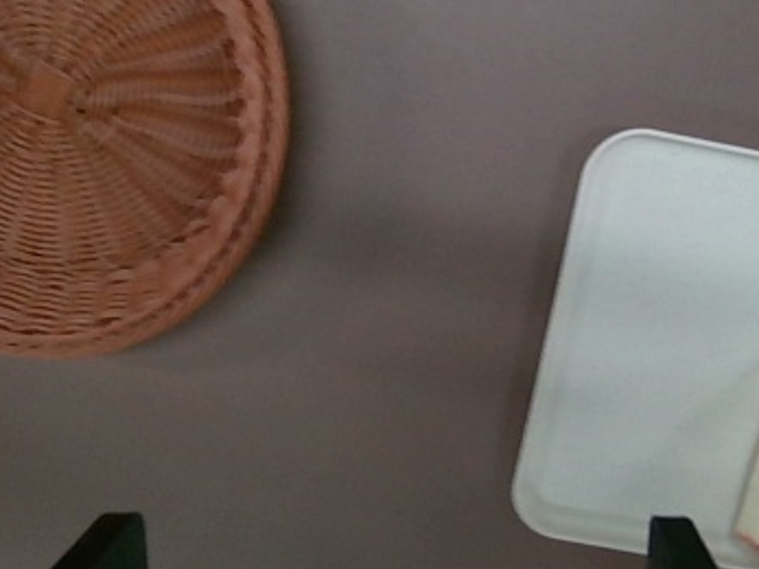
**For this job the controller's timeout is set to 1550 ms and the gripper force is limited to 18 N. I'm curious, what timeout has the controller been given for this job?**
The controller's timeout is set to 1550 ms.

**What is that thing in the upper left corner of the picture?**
It is a round, reddish-brown woven wicker basket.

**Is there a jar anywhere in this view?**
No, there is no jar in view.

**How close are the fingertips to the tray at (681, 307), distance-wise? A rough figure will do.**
0.38 m

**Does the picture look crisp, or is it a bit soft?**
The picture looks a bit soft and grainy, with fairly dim, muted lighting.

